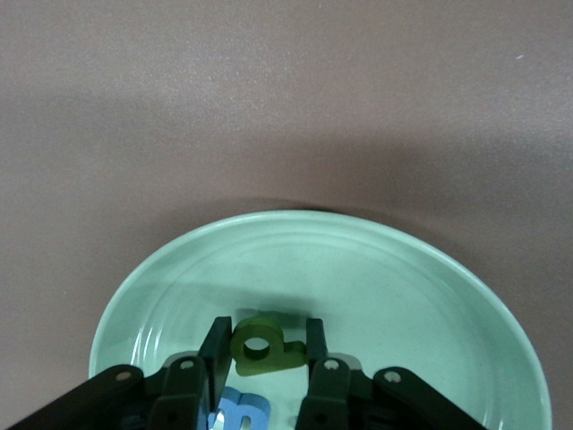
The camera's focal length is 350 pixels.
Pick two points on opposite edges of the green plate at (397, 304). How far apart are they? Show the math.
Physical size ≈ 15.8 cm
Opposite edges: (124, 282), (526, 336)
Size in the image = √((526 − 124)² + (336 − 282)²) = 406 px
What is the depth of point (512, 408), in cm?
14.4
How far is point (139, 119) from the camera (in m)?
0.155
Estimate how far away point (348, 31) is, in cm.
13.6
